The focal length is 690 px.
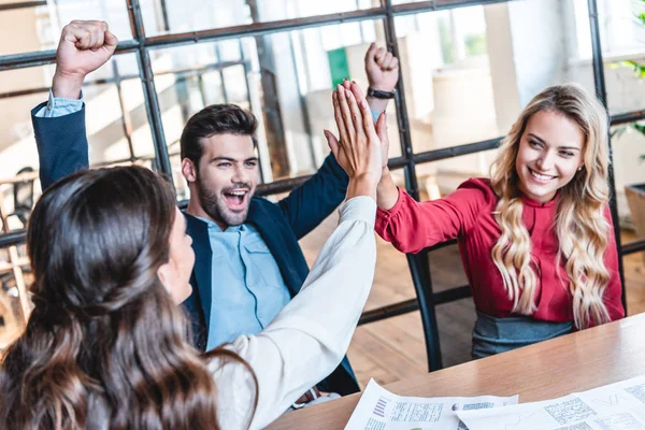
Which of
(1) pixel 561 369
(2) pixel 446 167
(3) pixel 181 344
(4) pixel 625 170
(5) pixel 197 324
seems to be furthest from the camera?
(4) pixel 625 170

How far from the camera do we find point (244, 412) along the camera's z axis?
3.29 feet

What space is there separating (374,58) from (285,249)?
1.98 ft

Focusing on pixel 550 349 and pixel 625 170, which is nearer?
pixel 550 349

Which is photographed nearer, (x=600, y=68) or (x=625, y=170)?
(x=600, y=68)

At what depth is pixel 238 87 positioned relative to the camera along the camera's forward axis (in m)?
2.14

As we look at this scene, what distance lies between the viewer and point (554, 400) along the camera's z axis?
1232 millimetres

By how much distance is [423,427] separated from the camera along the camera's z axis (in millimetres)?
1186

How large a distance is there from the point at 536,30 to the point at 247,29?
1.04 m

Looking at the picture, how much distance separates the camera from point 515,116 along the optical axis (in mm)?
2438

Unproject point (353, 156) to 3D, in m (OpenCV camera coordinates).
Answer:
(0.06, -0.11, 1.29)

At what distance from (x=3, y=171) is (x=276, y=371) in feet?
4.22

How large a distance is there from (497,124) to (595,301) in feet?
2.55

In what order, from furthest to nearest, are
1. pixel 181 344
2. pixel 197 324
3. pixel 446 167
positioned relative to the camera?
pixel 446 167
pixel 197 324
pixel 181 344

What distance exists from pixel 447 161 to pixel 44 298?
1.60 meters

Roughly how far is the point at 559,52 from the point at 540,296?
101 cm

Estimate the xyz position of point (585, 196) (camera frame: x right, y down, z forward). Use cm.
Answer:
(75, -5, 198)

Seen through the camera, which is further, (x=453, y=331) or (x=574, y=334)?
(x=453, y=331)

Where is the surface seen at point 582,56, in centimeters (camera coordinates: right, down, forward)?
(93, -57, 249)

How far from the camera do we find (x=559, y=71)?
2465mm

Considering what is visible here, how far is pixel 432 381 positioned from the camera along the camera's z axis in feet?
4.48

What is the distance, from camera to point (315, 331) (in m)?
1.04

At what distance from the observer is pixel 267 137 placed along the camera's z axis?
7.14 feet
